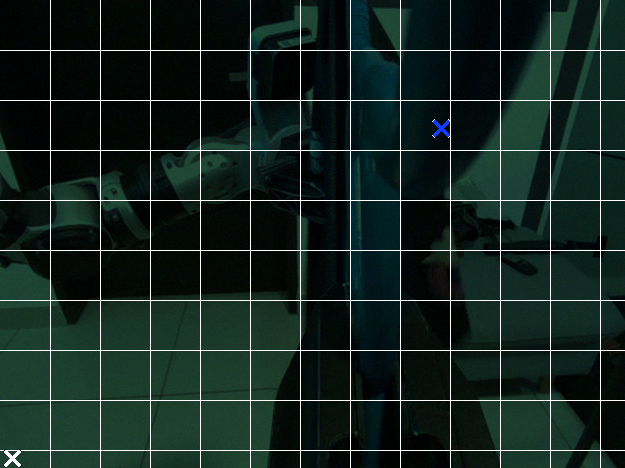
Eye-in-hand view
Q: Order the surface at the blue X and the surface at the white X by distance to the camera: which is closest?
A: The surface at the blue X, I think.
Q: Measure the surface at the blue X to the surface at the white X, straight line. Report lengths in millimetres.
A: Estimated: 1367 mm.
